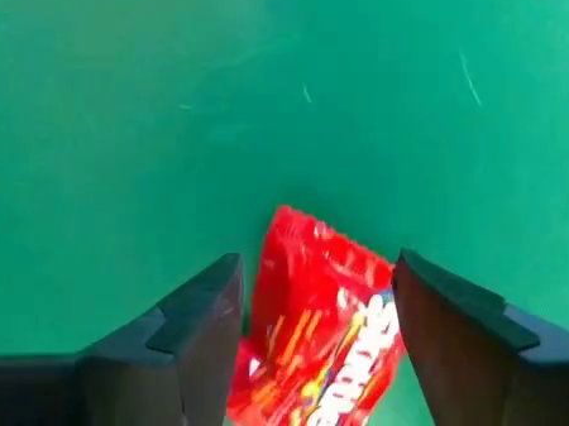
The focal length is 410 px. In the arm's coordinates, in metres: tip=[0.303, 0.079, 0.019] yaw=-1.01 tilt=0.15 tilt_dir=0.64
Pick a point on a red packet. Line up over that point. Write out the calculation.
Red packet: pixel (315, 331)
Going straight down, the gripper lands at: (320, 254)
Error right in the image ~ -0.001 m
Error up in the image ~ -0.023 m
Image right, in the arm's axes = (cos(yaw), sin(yaw)) = (cos(-1.01), sin(-1.01)) = (0.532, -0.847)
Image up, in the arm's axes = (-sin(yaw), cos(yaw)) = (0.847, 0.532)
Move = error right * image right + error up * image up = -0.001 * (0.532, -0.847) + (-0.023) * (0.847, 0.532) = (-0.020, -0.011) m
New position = tip + move = (0.303, 0.079) + (-0.020, -0.011) = (0.283, 0.068) m
Distance to move = sqrt((-0.020)**2 + (-0.011)**2) = 0.023 m
Already lined up (within 0.02 m)? 0.023 >= 0.02, so no
